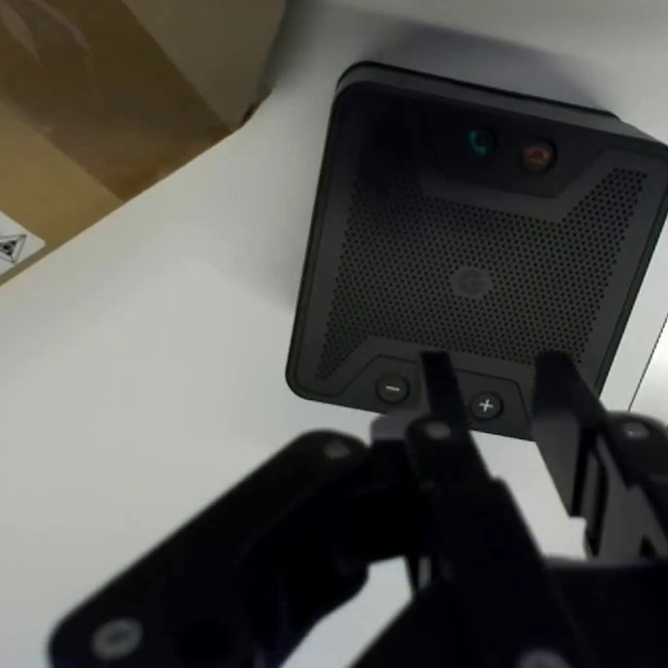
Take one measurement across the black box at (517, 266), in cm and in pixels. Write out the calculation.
Physical span ≈ 11.9 cm
Opposite edges: (310, 224), (638, 292)
Apparent span = √((638 − 310)² + (292 − 224)²) = 335 px
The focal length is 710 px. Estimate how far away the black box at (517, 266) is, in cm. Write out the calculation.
Depth = focal length × physical span ÷ apparent span = 710 × 11.9 ÷ 335 = 25.2 cm
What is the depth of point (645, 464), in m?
0.115
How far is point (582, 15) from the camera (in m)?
0.282
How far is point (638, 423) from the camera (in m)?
0.129
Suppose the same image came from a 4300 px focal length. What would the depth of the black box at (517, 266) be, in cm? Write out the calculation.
Depth = focal length × physical span ÷ apparent span = 4300 × 11.9 ÷ 335 = 152.7 cm
